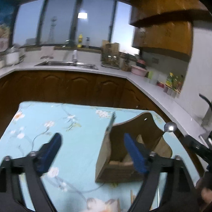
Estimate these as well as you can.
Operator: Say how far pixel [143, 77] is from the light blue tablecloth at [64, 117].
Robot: 144.5 cm.
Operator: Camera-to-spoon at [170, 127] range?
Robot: 20.3 cm.
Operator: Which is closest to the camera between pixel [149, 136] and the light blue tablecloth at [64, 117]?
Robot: Pixel [149, 136].
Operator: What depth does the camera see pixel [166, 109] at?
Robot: 57.8 cm.
